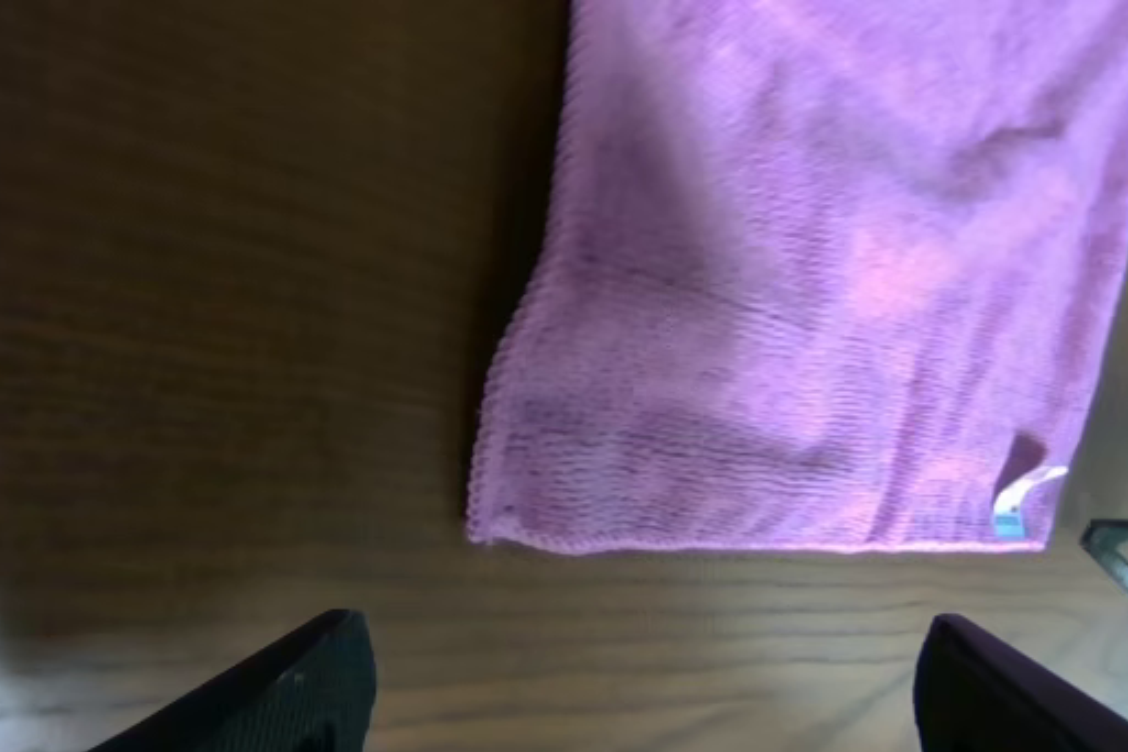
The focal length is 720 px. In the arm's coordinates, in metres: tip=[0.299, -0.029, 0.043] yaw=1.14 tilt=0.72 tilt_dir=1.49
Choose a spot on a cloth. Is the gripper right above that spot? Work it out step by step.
Cloth: at (797, 363)
Going straight down, the gripper lands at: (444, 516)
Error right in the picture ≈ 0.093 m
Error up in the picture ≈ 0.022 m
Picture right, in the arm's axes = (cos(yaw), sin(yaw)) = (cos(1.14), sin(1.14)) = (0.418, 0.909)
Picture up, in the arm's axes = (-sin(yaw), cos(yaw)) = (-0.909, 0.418)
Move = error right · picture right + error up · picture up = 0.093 · (0.418, 0.909) + 0.022 · (-0.909, 0.418) = (0.019, 0.094) m
Target = tip + move = (0.299, -0.029) + (0.019, 0.094) = (0.318, 0.065) m
Length of the move = √(0.019² + 0.094²) = 0.096 m
Lined up (within 0.02 m)? 0.096 ≥ 0.02, so no
